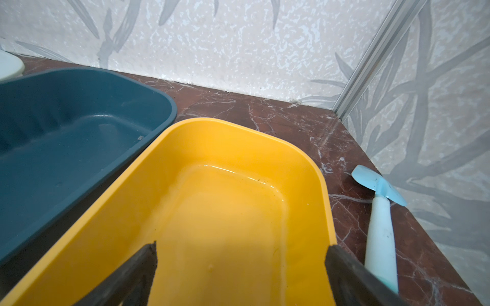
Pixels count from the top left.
Q: Does the direction the gripper faces take it within 3 centimetres of the yellow tub at column 225, row 206?
A: No
Q: What advance is still needed to bring the fingertips level with the yellow tub at column 225, row 206? I need it in centimeters. Reply in plain English.
A: 8.8 centimetres in the pointing direction.
